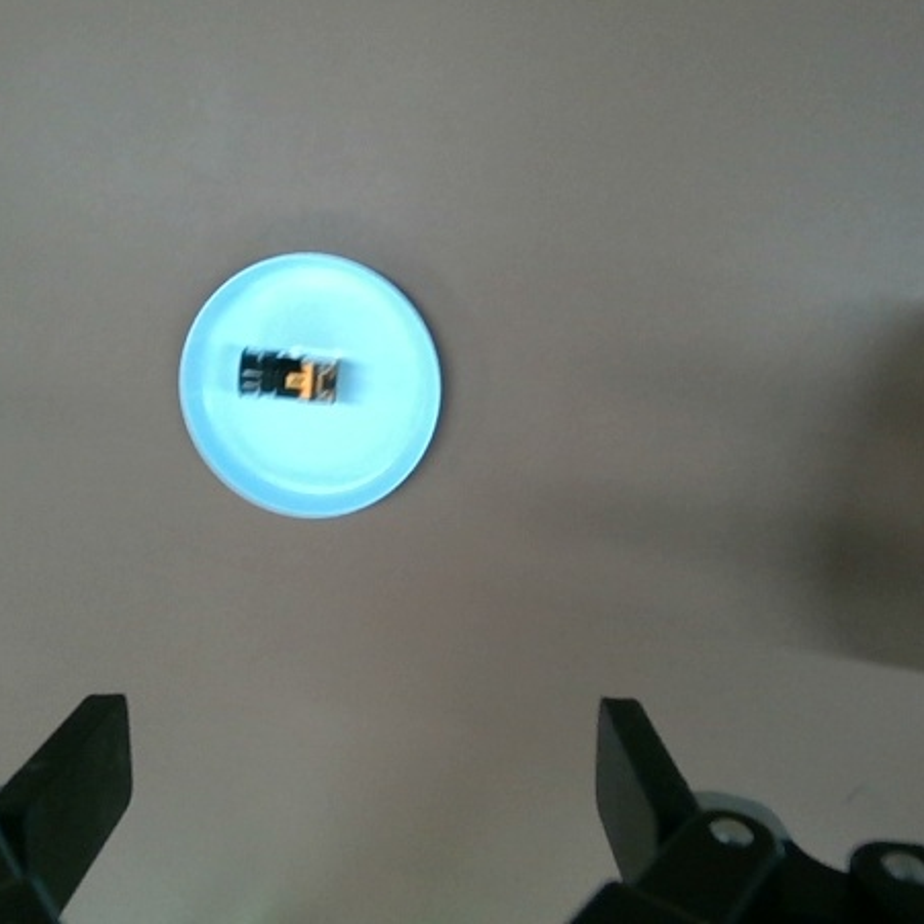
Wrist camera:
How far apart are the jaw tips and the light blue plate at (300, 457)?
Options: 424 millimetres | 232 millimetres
424 millimetres
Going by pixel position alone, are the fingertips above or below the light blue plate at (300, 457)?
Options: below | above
below
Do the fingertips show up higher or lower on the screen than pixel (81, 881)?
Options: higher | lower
higher
